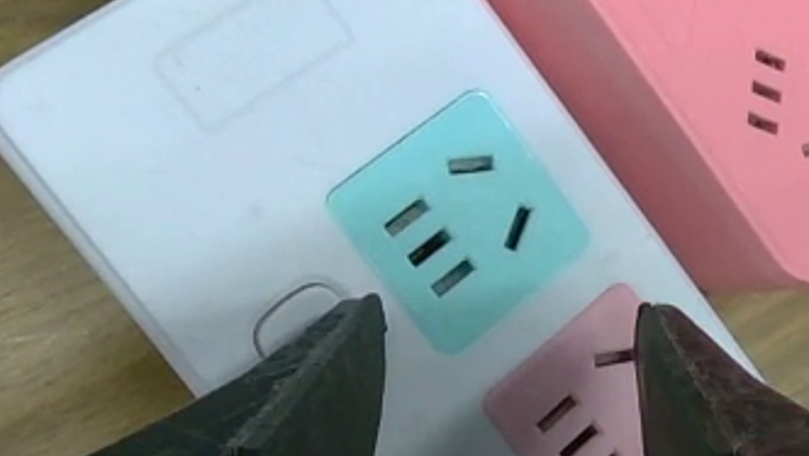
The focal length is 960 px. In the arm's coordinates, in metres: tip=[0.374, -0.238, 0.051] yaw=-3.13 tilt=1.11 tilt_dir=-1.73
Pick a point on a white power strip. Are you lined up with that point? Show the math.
White power strip: pixel (303, 123)
Spot straight below the gripper: (494, 323)
Error right in the picture ≈ -0.033 m
Error up in the picture ≈ 0.030 m
Picture right, in the arm's axes = (cos(yaw), sin(yaw)) = (cos(-3.13), sin(-3.13)) = (-1.000, -0.012)
Picture up, in the arm's axes = (-sin(yaw), cos(yaw)) = (0.012, -1.000)
Move = error right × picture right + error up × picture up = -0.033 × (-1.000, -0.012) + 0.030 × (0.012, -1.000) = (0.033, -0.030) m
Goal = tip + move = (0.374, -0.238) + (0.033, -0.030) = (0.407, -0.268) m
Distance to move = √(0.033² + (-0.030)²) = 0.045 m
Lined up (within 0.02 m)? 0.045 ≥ 0.02, so no
